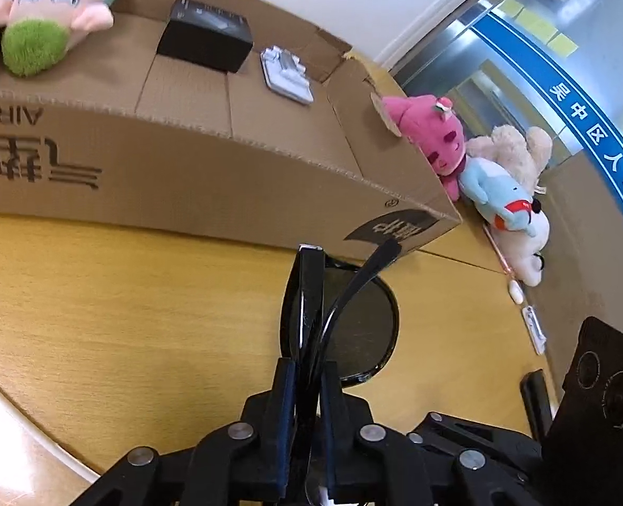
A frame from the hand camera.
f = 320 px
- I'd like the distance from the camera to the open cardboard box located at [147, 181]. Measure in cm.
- about 14.2 cm
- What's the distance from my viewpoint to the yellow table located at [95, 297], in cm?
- about 14.2 cm
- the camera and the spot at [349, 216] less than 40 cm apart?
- yes
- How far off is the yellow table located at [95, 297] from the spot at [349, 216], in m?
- about 0.164 m
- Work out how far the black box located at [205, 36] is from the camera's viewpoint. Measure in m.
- about 0.272 m
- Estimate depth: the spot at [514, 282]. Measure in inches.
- about 22.7 in
